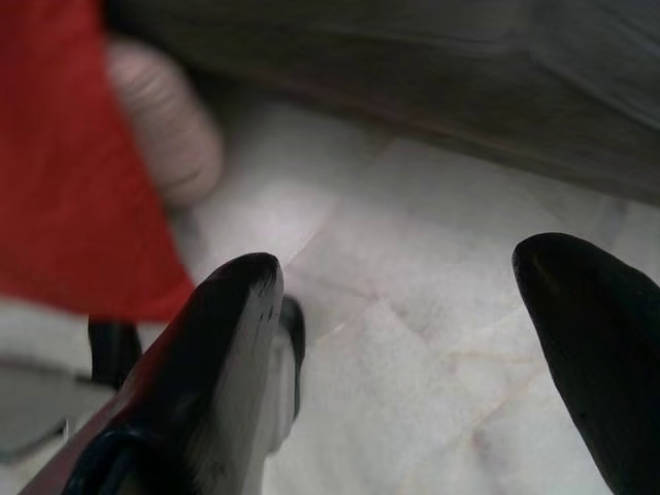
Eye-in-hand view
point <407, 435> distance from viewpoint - 61.0 centimeters
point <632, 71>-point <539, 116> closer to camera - point <632, 71>
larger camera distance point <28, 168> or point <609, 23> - point <28, 168>
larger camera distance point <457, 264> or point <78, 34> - point <457, 264>
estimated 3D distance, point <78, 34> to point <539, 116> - 31.4 centimeters
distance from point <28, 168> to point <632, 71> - 39.5 centimeters
